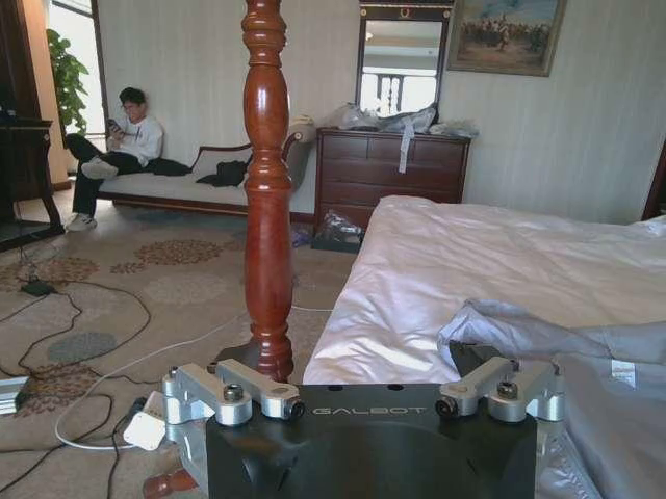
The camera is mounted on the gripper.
far object the jacket at 582,337 vs the duvet at 500,251 = duvet
Euclidean distance the jacket at 582,337 to the surface at 487,43 (meters) = 3.4
range the duvet at 500,251 to the surface at 134,350 (meters) = 1.5
nearer to lens (the surface at 134,350 / the surface at 206,99) = surface at 134,350
sensor-to-surface at 202,280 distance (meters) = 2.4
the surface at 454,75 range from camera (meters) = 3.4
sensor-to-surface at 487,43 distance (meters) = 3.3
